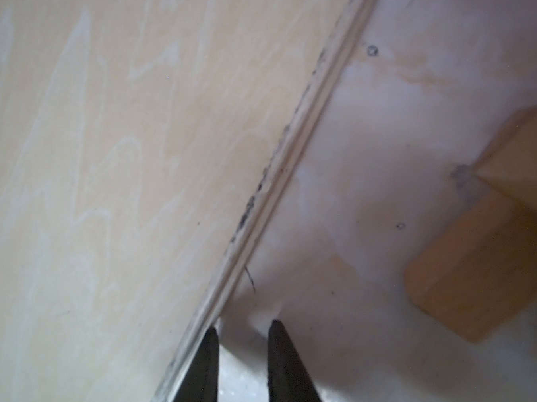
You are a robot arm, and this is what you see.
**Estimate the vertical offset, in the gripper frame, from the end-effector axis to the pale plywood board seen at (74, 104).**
Target offset 0.071 m up.

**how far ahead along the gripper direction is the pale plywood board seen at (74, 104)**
Approximately 0.040 m.

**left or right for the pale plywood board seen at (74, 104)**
Should be left.

